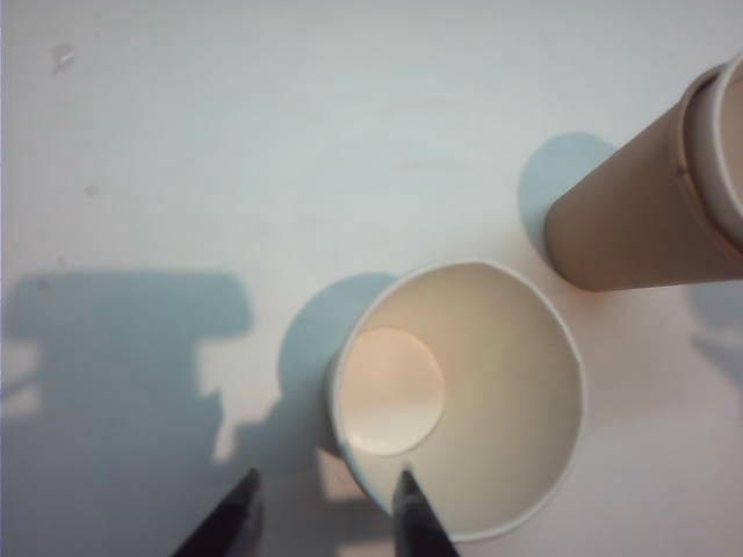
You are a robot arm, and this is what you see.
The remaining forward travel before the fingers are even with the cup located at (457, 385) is 108 millimeters.
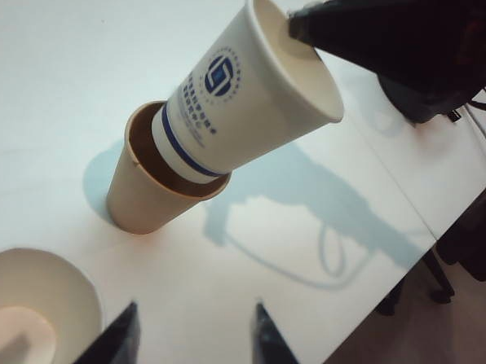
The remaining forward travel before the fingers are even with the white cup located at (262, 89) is 90 millimeters.
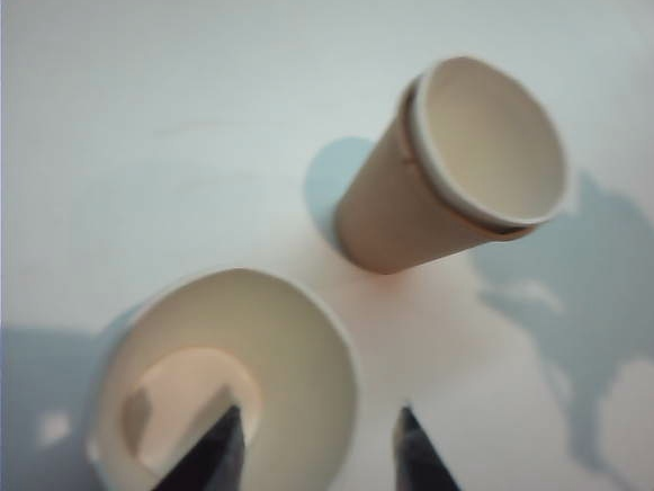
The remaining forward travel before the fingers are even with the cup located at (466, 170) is 172 millimeters.
